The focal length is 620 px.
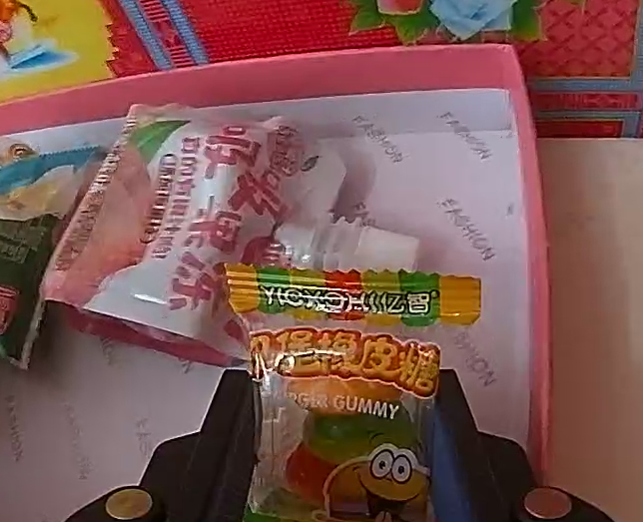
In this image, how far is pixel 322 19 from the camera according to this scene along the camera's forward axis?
0.164m

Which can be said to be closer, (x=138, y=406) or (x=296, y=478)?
(x=296, y=478)

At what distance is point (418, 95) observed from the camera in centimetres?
17.5

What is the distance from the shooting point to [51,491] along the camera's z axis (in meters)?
0.156

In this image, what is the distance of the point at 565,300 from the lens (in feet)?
0.491

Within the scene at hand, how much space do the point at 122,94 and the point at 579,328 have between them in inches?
6.35

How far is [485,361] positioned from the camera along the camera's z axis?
144 millimetres

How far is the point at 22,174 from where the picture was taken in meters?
0.192

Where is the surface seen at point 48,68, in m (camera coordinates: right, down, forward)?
(-0.099, -0.068, 0.197)

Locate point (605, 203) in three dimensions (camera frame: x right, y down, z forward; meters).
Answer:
(0.081, -0.016, 0.160)

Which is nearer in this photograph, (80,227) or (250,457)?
(250,457)

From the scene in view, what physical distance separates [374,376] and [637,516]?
0.071 m

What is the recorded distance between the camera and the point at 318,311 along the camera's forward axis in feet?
0.381

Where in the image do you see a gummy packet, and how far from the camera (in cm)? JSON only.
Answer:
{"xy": [343, 409], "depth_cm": 11.2}

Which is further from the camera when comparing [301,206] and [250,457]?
[301,206]

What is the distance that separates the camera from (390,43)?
0.548 ft

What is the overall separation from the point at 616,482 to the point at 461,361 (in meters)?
0.048

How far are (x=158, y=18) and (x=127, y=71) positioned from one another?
0.029 m
